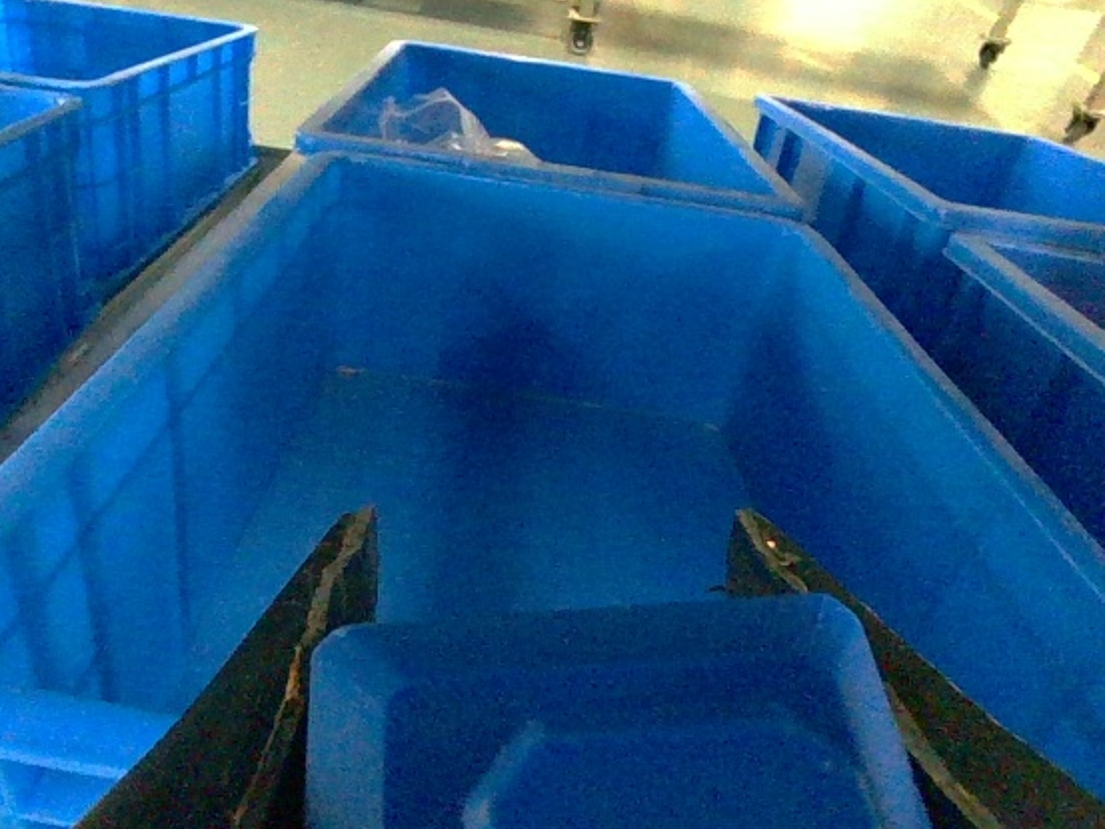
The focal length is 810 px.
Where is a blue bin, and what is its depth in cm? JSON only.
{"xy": [428, 748], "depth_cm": 5.7}
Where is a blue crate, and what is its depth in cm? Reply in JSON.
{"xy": [160, 80], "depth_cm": 69.5}
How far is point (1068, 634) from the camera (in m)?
0.237
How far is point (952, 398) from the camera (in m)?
0.325
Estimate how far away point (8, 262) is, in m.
0.479
